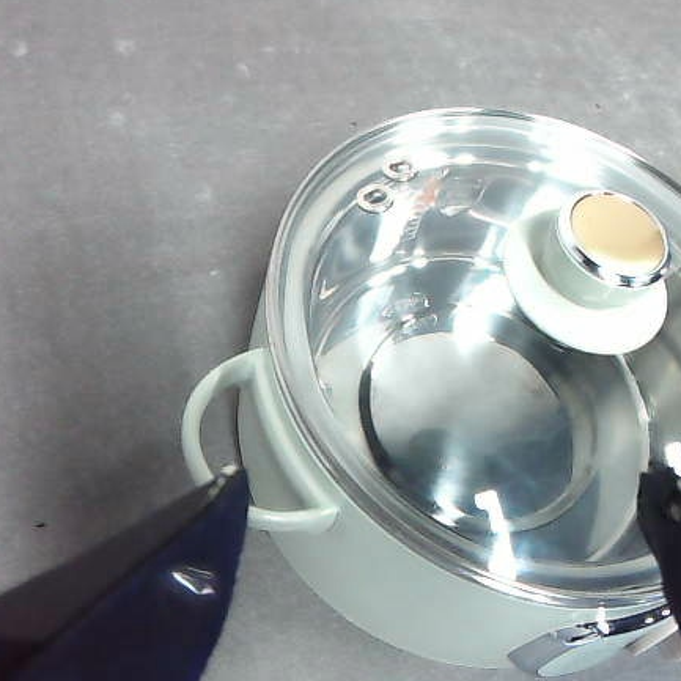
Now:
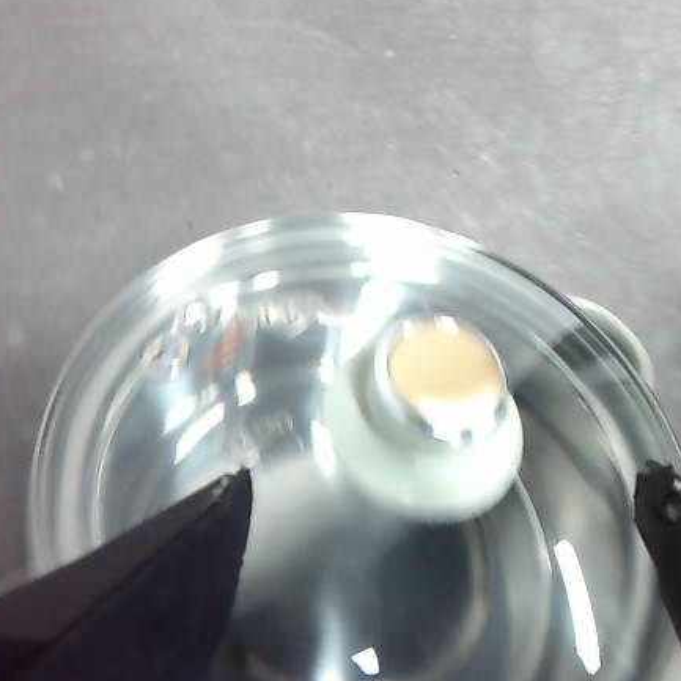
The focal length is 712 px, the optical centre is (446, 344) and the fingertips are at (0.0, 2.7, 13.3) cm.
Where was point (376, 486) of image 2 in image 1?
[541, 319]
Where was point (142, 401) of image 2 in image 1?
[351, 236]
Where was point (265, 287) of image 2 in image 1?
[461, 162]
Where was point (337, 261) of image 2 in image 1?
[518, 154]
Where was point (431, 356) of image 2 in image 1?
[607, 218]
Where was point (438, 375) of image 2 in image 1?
[610, 236]
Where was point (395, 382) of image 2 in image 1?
[574, 232]
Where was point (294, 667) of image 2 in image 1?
[423, 487]
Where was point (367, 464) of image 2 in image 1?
[535, 301]
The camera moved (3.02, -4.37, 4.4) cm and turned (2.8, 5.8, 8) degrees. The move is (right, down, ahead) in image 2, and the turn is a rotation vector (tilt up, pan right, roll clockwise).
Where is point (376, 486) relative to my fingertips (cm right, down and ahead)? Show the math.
Match in image 1: (541, 319)
Lens distortion: small
Corrected for the turn = (541, 319) rotated by (-2.8, -5.8, -8) degrees = (467, 346)
Parallax in y = 346 - 486 = -140 px
Pixels from centre = 346 - 344 = 2 px
Depth = (focal length × move down - pixels from centre × move ahead) / parallax = (712 × (-4.37) - 2 × 4.4) / (-140) = (-3111.44 - 8.8) / (-140) = -3120.24 / (-140) = 22.3 cm
Right of the camera = (x - centre x) × depth / focal length = (376 - 446) × 22.3 / 712 = -2.2 cm
Down from the camera = (y - centre y) × depth / focal length = (486 - 344) × 22.3 / 712 = 4.4 cm
Offset = (right, down, depth) - fingertips = (-2.2, 4.4, 22.3) - (0.0, 2.7, 13.3) = (-2.2, 1.7, 9.0) cm
Between the fingers? no
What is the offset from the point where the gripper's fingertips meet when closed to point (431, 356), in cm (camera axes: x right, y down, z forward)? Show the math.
Match in image 1: (607, 218)
Lens distortion: small
Corrected for the turn = (607, 218) rotated by (-2.8, -5.8, -8) degrees = (516, 240)
Parallax in y = 240 - 356 = -116 px
Pixels from centre = 240 - 344 = -104 px
Depth = (focal length × move down - pixels from centre × move ahead) / parallax = (712 × (-4.37) - (-104) × 4.4) / (-116) = (-3111.44 - (-457.6)) / (-116) = -2653.84 / (-116) = 22.9 cm
Right of the camera = (x - centre x) × depth / focal length = (431 - 446) × 22.9 / 712 = -0.5 cm
Down from the camera = (y - centre y) × depth / focal length = (356 - 344) × 22.9 / 712 = 0.4 cm
Offset = (right, down, depth) - fingertips = (-0.5, 0.4, 22.9) - (0.0, 2.7, 13.3) = (-0.5, -2.3, 9.6) cm
Between the fingers? no
